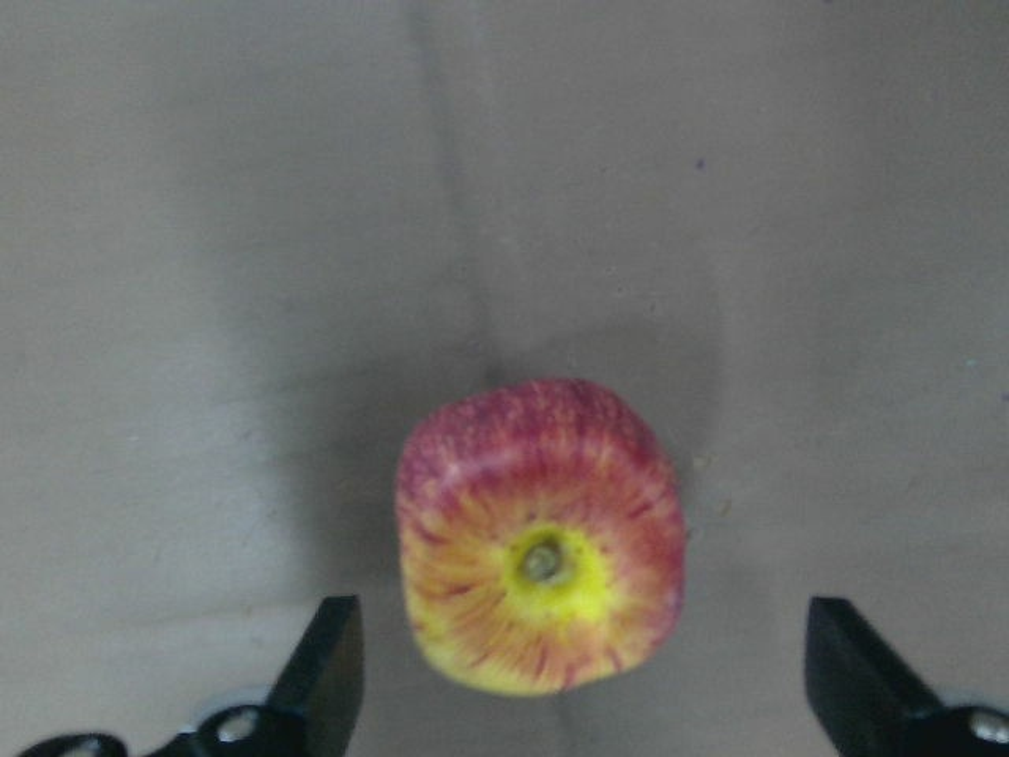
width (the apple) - 67 mm
